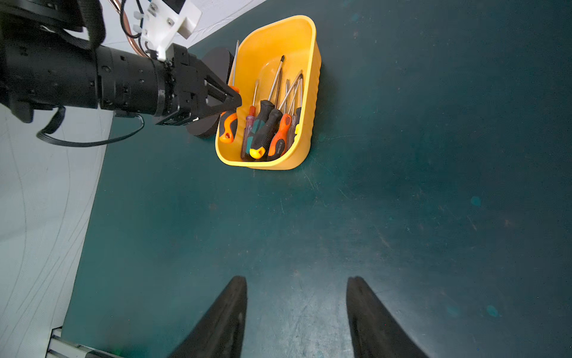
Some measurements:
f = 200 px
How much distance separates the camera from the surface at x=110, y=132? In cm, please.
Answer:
68.6cm
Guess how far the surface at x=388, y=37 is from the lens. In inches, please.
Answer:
13.2in
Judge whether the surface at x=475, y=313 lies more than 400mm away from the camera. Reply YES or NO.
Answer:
NO
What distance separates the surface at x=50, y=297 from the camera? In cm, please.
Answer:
51.8cm
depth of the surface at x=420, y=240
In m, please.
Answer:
0.246m
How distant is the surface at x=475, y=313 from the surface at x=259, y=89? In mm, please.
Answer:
454mm
